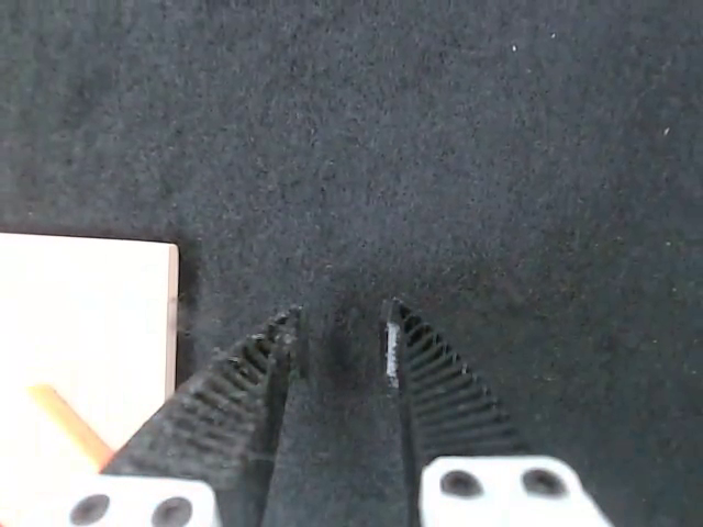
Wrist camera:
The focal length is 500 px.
measured depth of point <226, 19> - 133 millimetres
range point <480, 354> to point <63, 310> - 113 millimetres
depth reading for point <520, 304> - 140 millimetres
point <633, 201> observed depth - 140 millimetres
depth at point <108, 265> - 132 millimetres
